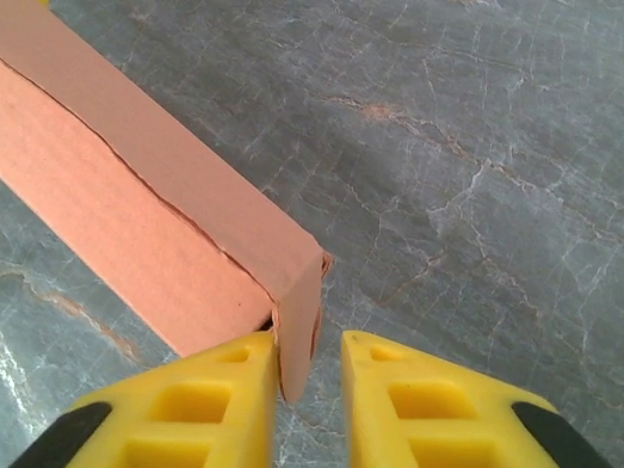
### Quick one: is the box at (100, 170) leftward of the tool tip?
Yes.

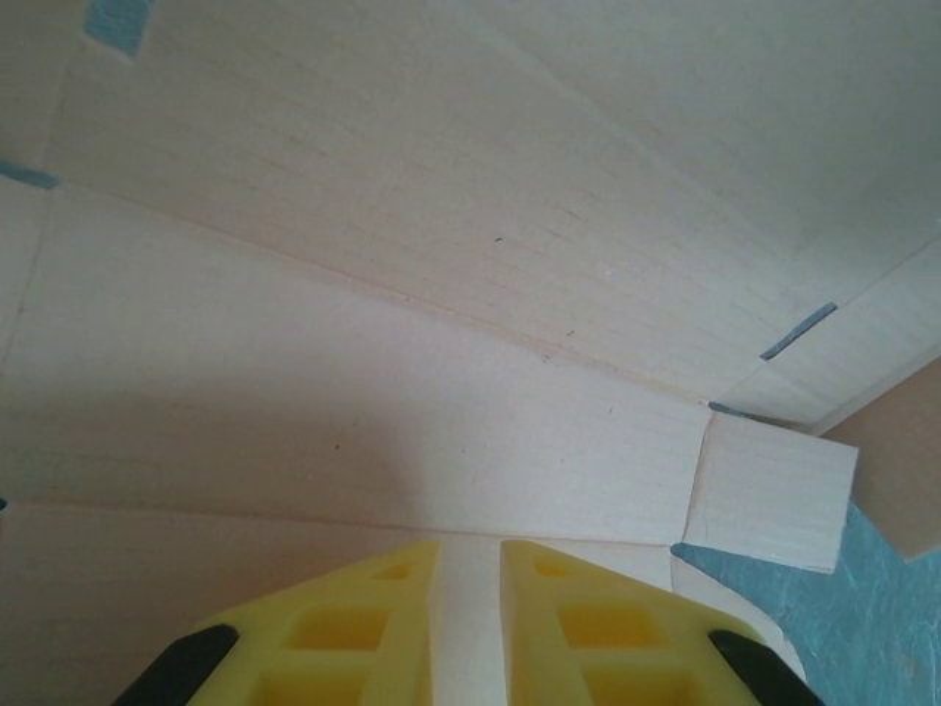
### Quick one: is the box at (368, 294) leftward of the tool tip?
Yes.

